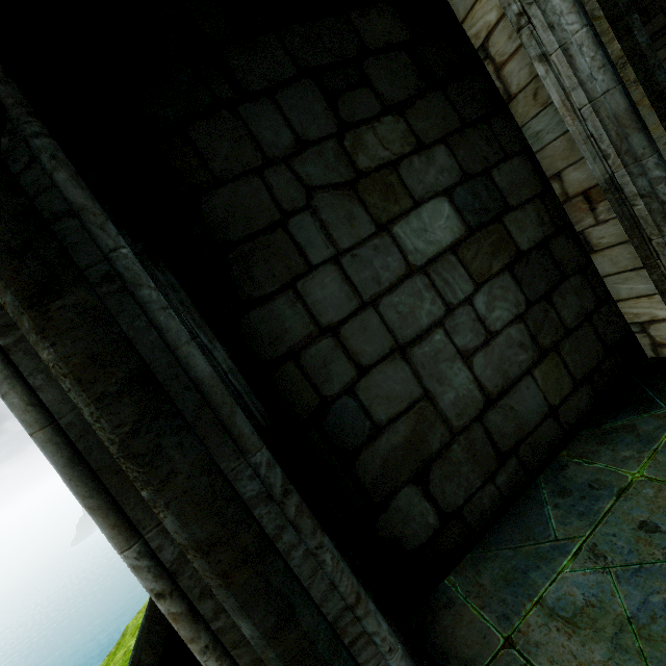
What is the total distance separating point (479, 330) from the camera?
2400 mm

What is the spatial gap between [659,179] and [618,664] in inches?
106

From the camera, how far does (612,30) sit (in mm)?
2109

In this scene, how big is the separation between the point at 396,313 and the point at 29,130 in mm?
1916

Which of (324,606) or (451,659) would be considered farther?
(451,659)

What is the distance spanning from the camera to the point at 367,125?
230cm

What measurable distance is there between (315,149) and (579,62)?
184cm

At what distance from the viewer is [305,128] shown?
85.0 inches

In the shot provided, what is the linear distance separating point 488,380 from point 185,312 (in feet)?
6.64

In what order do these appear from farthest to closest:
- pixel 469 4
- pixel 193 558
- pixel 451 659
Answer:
pixel 469 4 → pixel 451 659 → pixel 193 558

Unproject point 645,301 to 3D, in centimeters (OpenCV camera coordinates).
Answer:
(249, -25, 265)

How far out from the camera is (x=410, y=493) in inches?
83.5

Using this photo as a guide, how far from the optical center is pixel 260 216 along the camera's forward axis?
202 centimetres

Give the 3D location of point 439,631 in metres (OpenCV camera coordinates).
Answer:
(0.60, 1.68, 1.88)

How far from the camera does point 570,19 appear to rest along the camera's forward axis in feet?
6.89

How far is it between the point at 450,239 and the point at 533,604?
2.20 meters

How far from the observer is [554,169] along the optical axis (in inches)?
105

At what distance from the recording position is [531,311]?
100 inches

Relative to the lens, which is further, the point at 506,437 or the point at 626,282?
the point at 626,282

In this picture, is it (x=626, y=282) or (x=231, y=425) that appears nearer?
(x=231, y=425)

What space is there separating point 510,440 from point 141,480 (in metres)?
2.32

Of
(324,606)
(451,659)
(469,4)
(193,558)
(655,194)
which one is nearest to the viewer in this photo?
(193,558)

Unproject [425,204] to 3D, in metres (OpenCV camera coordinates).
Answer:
(0.65, -0.91, 2.36)
